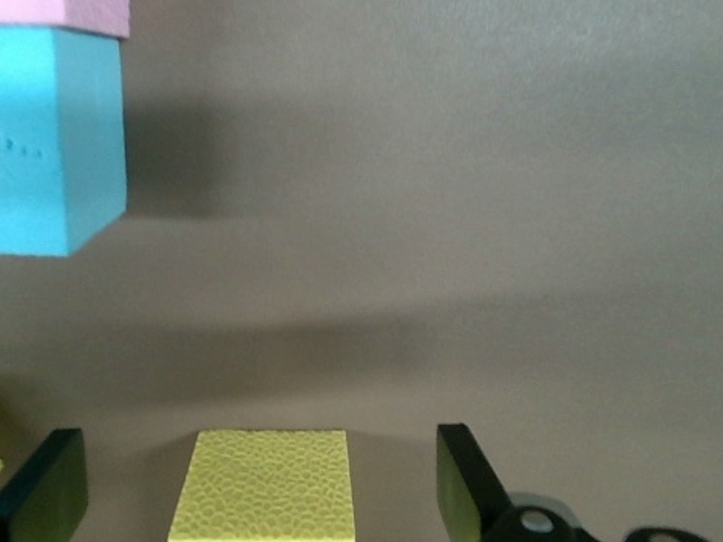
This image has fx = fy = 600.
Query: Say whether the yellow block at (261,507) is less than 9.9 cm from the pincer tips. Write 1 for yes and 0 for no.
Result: 1
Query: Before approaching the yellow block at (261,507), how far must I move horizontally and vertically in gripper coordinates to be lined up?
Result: left: 0.3 cm, down: 4.5 cm
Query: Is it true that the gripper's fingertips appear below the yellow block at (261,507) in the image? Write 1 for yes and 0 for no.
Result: 0
